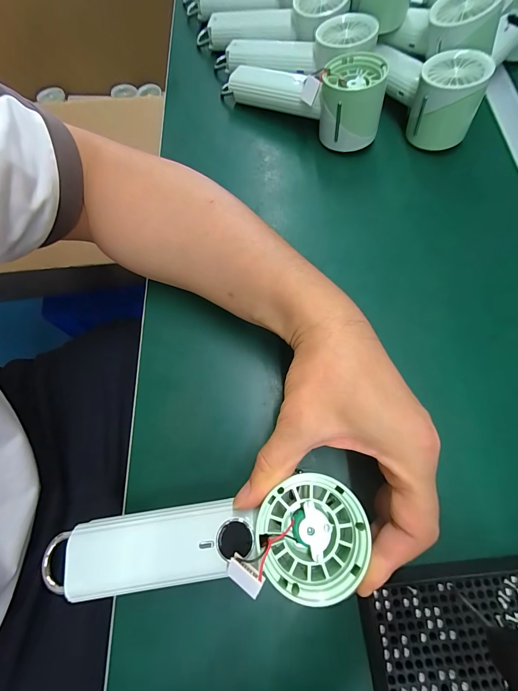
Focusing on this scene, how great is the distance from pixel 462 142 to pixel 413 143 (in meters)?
0.049

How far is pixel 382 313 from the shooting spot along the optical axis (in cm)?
29.3

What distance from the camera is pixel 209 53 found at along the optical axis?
406mm

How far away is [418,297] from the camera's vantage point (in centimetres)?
28.4

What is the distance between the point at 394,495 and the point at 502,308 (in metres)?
0.223

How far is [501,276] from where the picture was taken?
284 millimetres

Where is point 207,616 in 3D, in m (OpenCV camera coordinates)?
(-0.036, 0.192, 0.214)

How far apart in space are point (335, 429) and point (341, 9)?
422mm

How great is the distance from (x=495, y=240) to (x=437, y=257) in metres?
0.061

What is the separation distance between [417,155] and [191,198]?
280 millimetres

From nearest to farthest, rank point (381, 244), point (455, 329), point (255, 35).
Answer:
point (455, 329) → point (381, 244) → point (255, 35)

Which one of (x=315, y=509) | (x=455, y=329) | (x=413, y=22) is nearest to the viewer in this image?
(x=315, y=509)

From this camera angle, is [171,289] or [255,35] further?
[255,35]

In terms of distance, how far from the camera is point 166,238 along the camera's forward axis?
0.725 feet

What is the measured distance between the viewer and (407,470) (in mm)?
150

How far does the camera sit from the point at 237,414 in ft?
0.809

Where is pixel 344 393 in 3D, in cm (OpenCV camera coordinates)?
(4.6, 2.6, 16.2)

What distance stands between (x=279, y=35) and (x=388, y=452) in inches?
17.84

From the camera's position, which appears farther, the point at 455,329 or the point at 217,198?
the point at 455,329

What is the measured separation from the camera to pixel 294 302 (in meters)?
0.189

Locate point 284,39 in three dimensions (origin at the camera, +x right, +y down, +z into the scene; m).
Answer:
(0.030, -0.357, 0.352)

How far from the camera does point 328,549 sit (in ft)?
0.563
